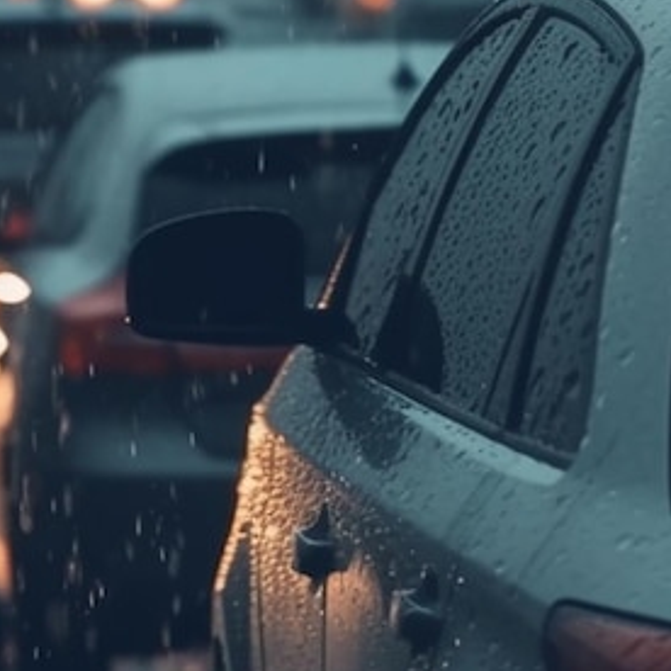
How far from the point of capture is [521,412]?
463cm

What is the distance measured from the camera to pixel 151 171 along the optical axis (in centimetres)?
1040

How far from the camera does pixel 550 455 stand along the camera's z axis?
4.40 meters

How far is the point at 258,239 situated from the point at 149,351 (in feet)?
12.6

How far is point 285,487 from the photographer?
6.01 meters

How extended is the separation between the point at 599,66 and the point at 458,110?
41.7 inches

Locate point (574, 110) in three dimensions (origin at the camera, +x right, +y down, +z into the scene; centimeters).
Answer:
(24, -23, 494)

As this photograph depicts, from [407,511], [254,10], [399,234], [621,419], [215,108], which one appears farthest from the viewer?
[254,10]

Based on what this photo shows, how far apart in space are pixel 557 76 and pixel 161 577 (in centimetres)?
484

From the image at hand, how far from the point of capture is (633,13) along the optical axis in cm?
478

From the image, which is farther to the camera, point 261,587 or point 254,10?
point 254,10

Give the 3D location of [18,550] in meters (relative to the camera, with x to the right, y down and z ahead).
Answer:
(-0.67, 0.46, 10.36)

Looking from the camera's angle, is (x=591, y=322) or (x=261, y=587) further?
(x=261, y=587)

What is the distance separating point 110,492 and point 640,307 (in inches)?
226

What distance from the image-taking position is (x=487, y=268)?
5187 mm

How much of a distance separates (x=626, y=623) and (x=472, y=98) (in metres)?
1.98

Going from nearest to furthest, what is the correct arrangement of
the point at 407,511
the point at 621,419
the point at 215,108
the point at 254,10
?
the point at 621,419, the point at 407,511, the point at 215,108, the point at 254,10

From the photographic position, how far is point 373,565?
5019 millimetres

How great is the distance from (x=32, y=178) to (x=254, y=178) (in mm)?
3877

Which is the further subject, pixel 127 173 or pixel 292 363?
pixel 127 173

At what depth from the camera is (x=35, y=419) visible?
1013cm

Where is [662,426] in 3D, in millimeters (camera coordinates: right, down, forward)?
(272, 76, 4074)

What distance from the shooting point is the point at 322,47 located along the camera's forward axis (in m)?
11.1
